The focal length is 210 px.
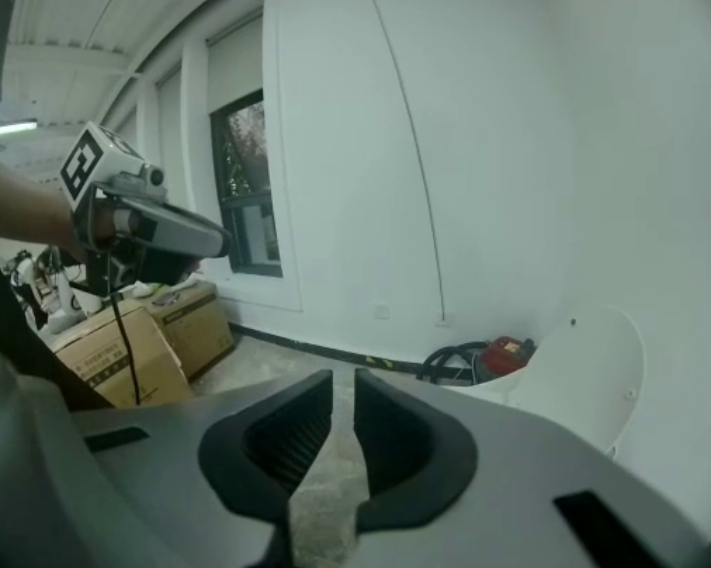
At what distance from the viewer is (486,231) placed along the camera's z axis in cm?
86.1

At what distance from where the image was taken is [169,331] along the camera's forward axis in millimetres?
932

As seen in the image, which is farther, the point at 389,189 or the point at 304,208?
the point at 304,208

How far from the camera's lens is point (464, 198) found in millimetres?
839

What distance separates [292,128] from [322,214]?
489 millimetres

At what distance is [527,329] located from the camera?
95.8cm

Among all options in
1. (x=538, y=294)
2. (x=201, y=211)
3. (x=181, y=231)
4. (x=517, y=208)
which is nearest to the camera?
(x=181, y=231)

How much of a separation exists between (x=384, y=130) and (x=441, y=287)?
0.79m

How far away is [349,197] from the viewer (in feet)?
3.20

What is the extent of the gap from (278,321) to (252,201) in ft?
3.02

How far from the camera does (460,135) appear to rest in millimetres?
742

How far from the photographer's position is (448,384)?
1.11m

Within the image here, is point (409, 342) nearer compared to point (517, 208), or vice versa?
point (517, 208)

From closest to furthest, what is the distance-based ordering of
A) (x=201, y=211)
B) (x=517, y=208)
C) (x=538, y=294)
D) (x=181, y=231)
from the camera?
(x=181, y=231) < (x=517, y=208) < (x=538, y=294) < (x=201, y=211)

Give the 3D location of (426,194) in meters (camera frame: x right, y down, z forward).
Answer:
(0.320, -0.393, 0.878)

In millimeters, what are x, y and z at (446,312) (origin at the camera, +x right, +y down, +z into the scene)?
(464, 151, 1054)

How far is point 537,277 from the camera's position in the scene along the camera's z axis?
858 millimetres

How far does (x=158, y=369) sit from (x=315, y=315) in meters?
0.88

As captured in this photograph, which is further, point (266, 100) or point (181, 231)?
point (266, 100)

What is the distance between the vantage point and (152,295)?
3.213ft

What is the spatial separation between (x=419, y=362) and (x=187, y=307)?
54.52 inches

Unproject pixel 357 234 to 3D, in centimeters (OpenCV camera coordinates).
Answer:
(1.1, -24.7, 103.5)

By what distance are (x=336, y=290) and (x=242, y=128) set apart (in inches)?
55.94
